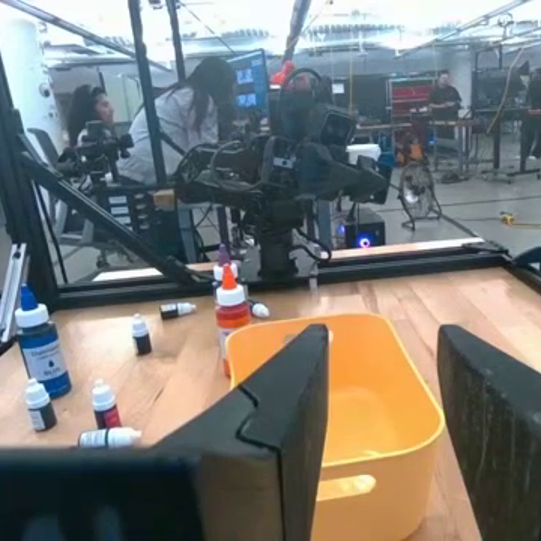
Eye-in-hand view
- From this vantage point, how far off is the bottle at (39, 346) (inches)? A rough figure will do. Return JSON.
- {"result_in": 18}
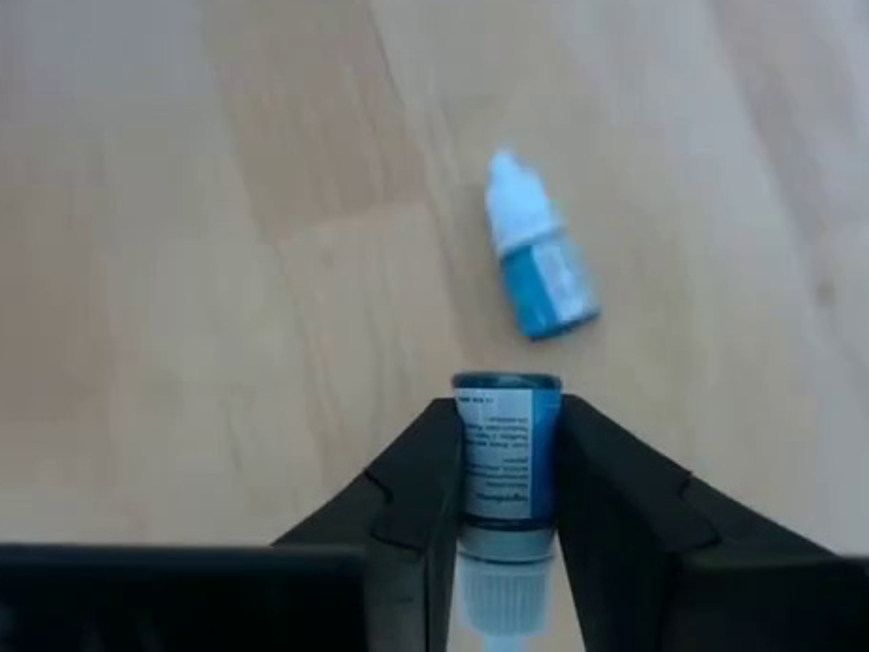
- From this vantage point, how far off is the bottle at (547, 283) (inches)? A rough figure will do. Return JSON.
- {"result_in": 6}
